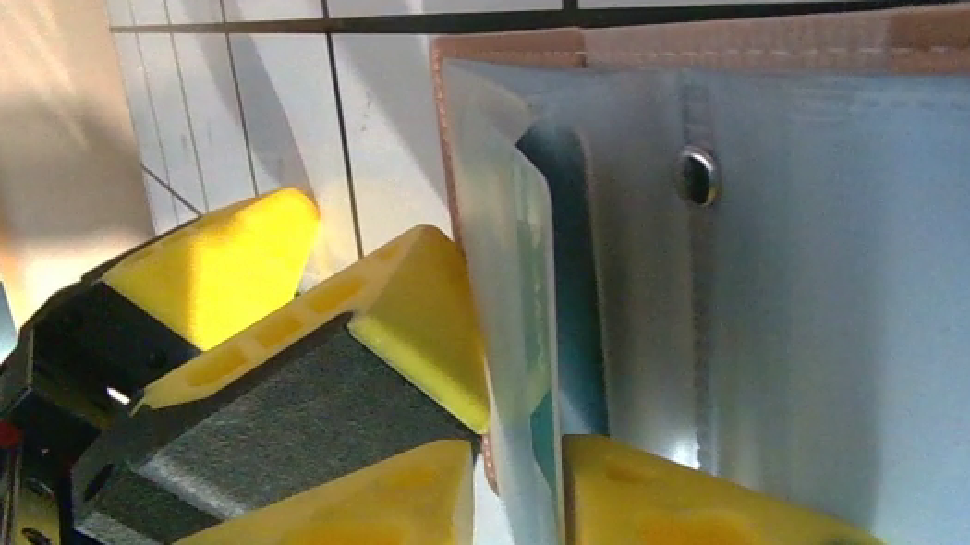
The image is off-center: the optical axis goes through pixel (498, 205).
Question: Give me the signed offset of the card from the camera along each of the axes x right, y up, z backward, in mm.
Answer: (10, -15, -105)

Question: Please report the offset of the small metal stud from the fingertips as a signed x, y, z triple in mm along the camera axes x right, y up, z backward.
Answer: (22, 38, 7)

